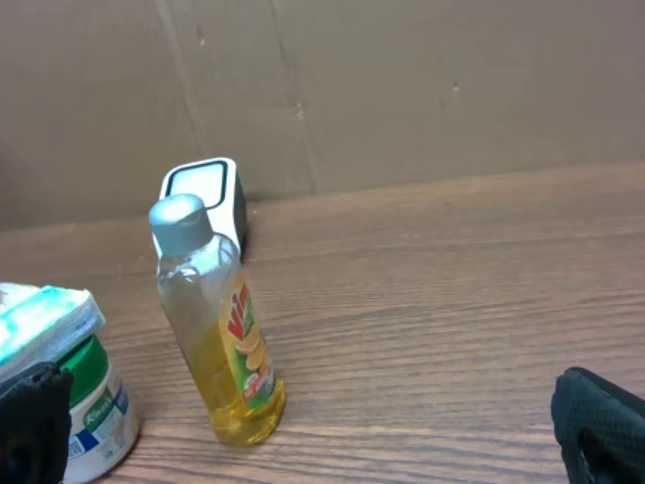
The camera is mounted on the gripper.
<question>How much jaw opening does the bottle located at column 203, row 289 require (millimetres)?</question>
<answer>46 mm.</answer>
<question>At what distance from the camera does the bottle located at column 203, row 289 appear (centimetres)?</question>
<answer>26.2 cm.</answer>
